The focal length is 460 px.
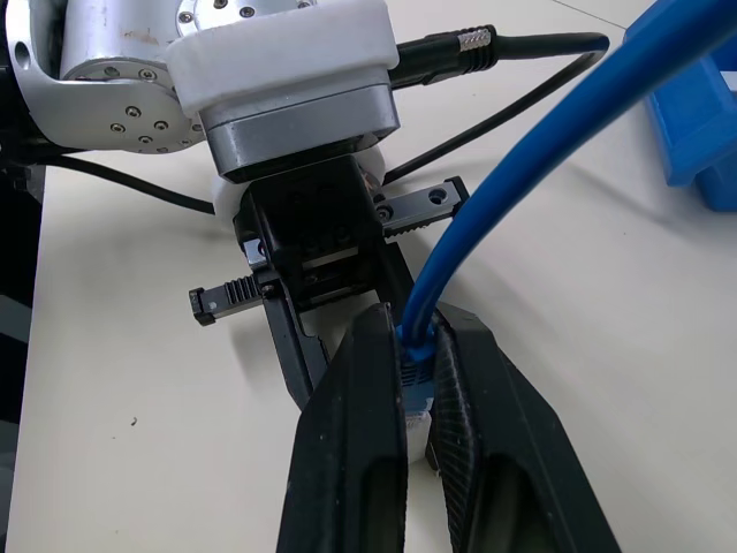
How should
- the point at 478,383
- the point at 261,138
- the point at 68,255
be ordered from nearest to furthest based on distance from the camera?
the point at 478,383 < the point at 261,138 < the point at 68,255

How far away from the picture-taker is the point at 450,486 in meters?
0.070

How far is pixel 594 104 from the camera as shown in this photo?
5.0 cm

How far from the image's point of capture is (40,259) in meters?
0.235

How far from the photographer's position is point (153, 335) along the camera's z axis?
7.73 inches

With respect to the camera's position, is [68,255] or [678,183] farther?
[68,255]

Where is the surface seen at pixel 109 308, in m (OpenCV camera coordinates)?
(-0.117, 0.015, 0.209)

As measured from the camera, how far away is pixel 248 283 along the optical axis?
15.9 centimetres

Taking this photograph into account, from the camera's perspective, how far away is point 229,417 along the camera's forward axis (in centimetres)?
16.8

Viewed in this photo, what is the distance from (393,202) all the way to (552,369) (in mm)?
84

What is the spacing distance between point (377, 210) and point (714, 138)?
0.426 ft

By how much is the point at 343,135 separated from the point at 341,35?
0.020 metres

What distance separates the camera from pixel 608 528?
0.177 feet

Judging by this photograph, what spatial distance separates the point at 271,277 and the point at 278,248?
0.011 meters

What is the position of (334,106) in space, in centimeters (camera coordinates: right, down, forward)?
(-0.6, -3.7, 9.9)

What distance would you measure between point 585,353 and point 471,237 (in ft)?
0.419

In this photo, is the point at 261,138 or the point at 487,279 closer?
the point at 261,138

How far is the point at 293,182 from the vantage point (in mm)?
137

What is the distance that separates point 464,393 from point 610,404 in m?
0.115

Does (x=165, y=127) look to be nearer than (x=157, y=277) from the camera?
Yes

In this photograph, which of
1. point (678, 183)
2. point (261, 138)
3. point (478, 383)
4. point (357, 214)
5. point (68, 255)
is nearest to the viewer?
point (478, 383)

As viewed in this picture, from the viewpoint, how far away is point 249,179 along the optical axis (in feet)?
0.409

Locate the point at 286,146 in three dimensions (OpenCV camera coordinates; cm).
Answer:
(-1.7, -2.9, 10.2)
